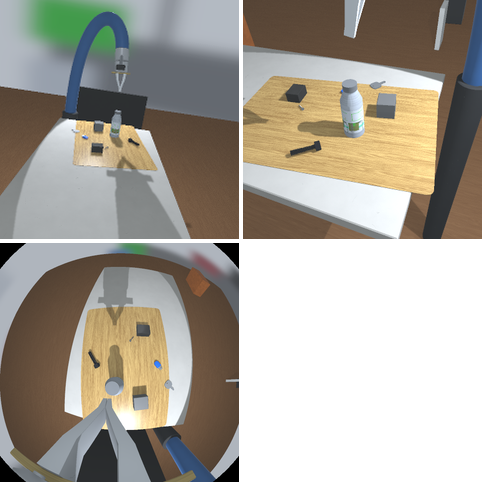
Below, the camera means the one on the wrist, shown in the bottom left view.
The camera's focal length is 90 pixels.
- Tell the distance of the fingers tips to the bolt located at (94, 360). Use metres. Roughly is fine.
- about 0.24 metres
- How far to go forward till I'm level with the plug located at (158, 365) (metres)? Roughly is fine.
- about 0.22 metres
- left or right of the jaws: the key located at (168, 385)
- right
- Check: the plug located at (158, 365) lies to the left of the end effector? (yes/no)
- no
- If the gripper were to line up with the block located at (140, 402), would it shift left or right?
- right
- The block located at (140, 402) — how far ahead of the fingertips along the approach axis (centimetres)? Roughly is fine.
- about 16 centimetres
